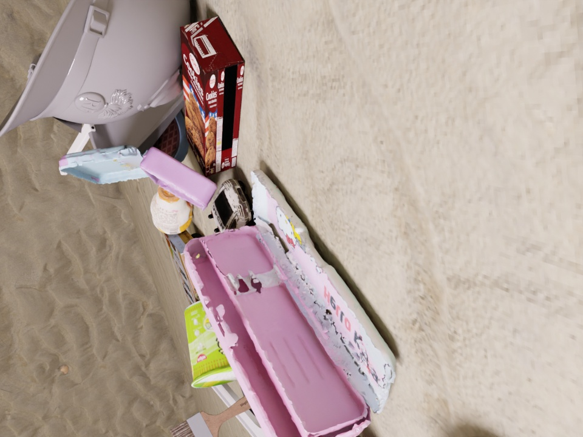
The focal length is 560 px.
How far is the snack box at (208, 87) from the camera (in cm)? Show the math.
Opposite edges: (211, 18), (217, 172)
Real size ≈ 13.3 cm
Size in the image = sqrt((217 - 211)^2 + (172 - 18)^2) = 154 px
Distance from the camera = focal length * real size / size in the image = 560 * 13.3 / 154 = 48.4 cm
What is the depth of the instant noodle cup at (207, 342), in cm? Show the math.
Opposite edges: (187, 306), (223, 384)
Real size ≈ 12.2 cm
Size in the image = sqrt((223 - 187)^2 + (384 - 306)^2) = 86 px
Distance from the camera = focal length * real size / size in the image = 560 * 12.2 / 86 = 79.4 cm
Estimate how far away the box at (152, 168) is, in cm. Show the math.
Opposite edges: (65, 155), (215, 191)
Real size ≈ 16.5 cm
Size in the image = sqrt((215 - 65)^2 + (191 - 155)^2) = 154 px
Distance from the camera = focal length * real size / size in the image = 560 * 16.5 / 154 = 60.0 cm
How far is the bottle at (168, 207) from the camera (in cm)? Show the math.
Opposite edges: (150, 202), (190, 224)
Real size ≈ 6.8 cm
Size in the image = sqrt((190 - 150)^2 + (224 - 202)^2) = 46 px
Distance from the camera = focal length * real size / size in the image = 560 * 6.8 / 46 = 82.8 cm
